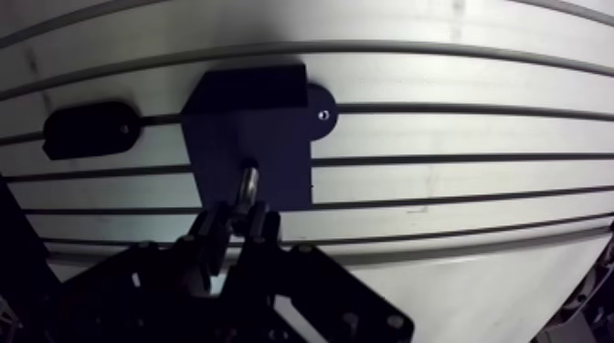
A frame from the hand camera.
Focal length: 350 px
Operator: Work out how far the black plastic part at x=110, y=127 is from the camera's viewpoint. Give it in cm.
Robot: ~25.5 centimetres
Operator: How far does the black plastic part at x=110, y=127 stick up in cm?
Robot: ~1.9 centimetres
